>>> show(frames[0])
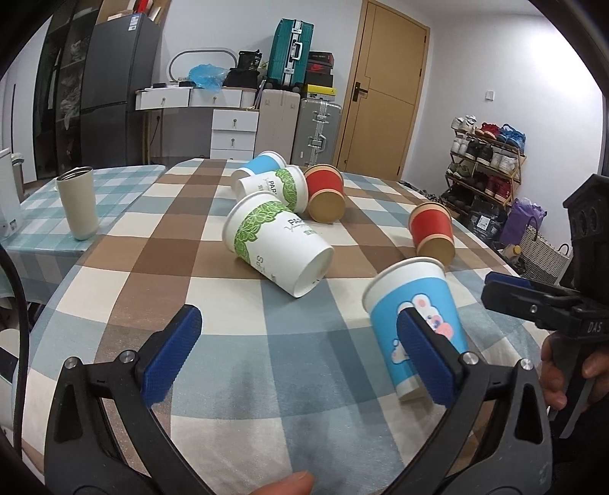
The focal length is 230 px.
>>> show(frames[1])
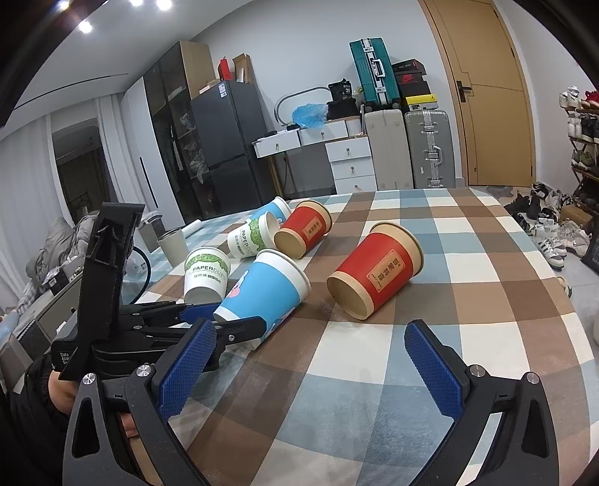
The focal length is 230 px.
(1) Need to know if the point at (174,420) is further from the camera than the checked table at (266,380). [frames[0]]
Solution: No
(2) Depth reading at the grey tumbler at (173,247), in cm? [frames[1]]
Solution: Depth: 62 centimeters.
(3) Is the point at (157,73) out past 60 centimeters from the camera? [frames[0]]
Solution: Yes
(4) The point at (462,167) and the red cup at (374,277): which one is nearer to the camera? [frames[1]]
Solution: I'd say the red cup at (374,277).
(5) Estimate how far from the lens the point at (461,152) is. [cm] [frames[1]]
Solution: Roughly 172 centimeters from the viewpoint.
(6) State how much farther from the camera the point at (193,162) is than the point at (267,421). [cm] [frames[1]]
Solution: The point at (193,162) is farther by 211 centimeters.
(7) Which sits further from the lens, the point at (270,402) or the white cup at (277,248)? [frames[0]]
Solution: I think the white cup at (277,248).
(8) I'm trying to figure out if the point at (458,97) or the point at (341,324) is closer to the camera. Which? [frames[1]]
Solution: The point at (341,324).
